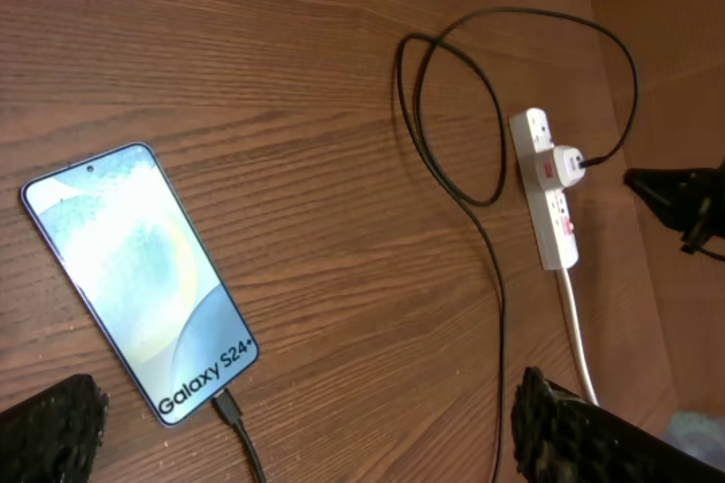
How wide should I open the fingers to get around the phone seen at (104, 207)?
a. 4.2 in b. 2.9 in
b. 2.9 in
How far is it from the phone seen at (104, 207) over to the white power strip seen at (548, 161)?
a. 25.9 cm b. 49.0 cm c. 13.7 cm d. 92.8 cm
b. 49.0 cm
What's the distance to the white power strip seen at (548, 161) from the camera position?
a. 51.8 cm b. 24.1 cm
a. 51.8 cm
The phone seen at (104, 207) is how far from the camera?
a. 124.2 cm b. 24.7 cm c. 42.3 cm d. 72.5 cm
b. 24.7 cm
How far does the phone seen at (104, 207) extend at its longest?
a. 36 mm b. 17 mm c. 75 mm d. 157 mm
d. 157 mm
